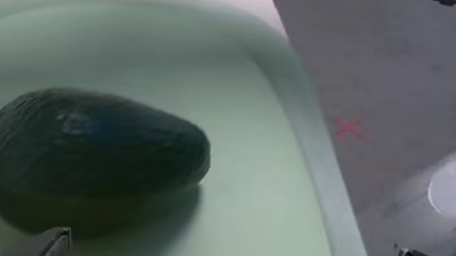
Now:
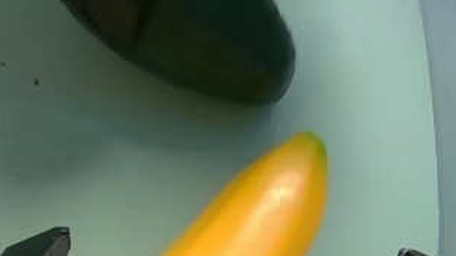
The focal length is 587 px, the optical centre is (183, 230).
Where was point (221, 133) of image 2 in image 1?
out of view
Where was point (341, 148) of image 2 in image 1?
out of view
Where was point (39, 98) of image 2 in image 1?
out of view
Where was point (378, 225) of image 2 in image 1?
out of view
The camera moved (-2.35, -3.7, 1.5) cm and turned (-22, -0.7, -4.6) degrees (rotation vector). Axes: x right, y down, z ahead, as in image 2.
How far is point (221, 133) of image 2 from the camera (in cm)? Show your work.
In image 1: out of view, so can't triangulate
Estimated depth ≈ 20.3 cm
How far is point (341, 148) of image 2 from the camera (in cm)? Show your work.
In image 1: out of view, so can't triangulate
Estimated depth ≈ 20.6 cm
